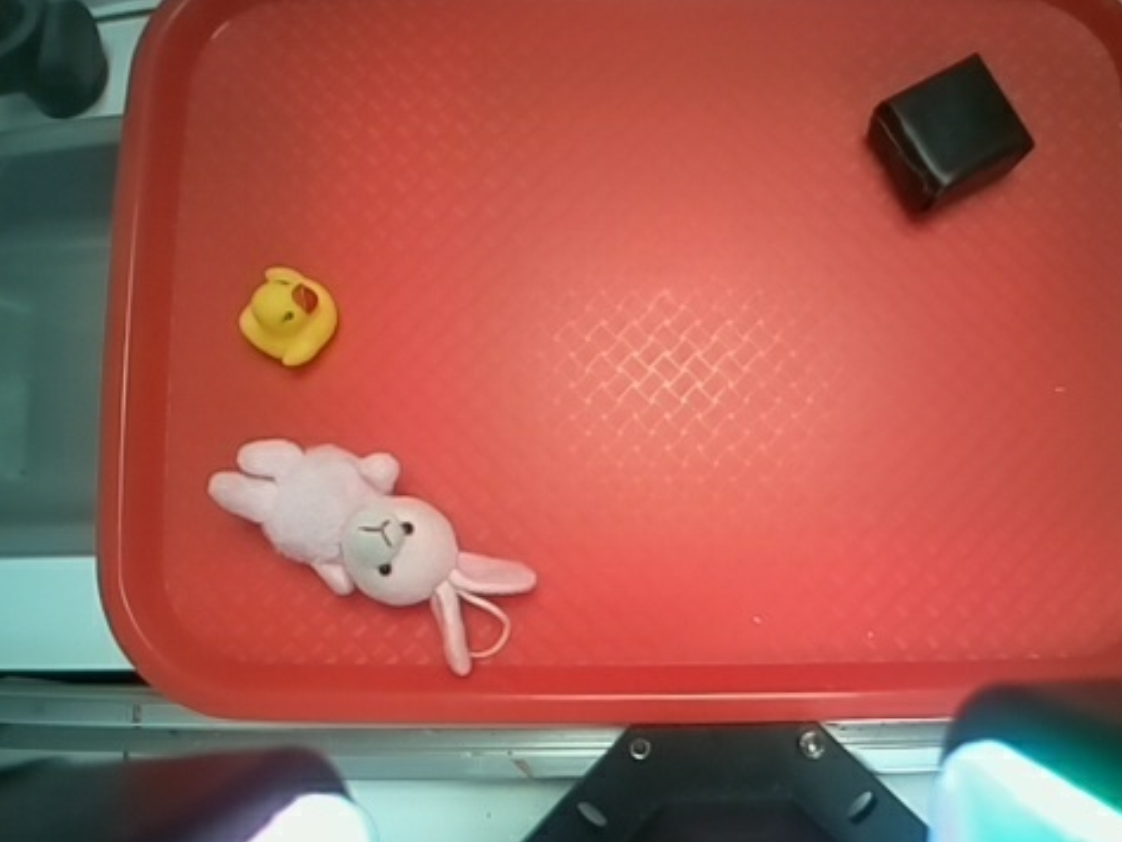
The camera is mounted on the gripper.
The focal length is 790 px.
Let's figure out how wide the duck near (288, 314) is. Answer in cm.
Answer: 2.9 cm
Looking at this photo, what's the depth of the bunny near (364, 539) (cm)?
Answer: 25.1 cm
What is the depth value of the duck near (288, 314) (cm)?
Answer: 26.8 cm
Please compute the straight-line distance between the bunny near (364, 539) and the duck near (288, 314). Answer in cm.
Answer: 8.7 cm
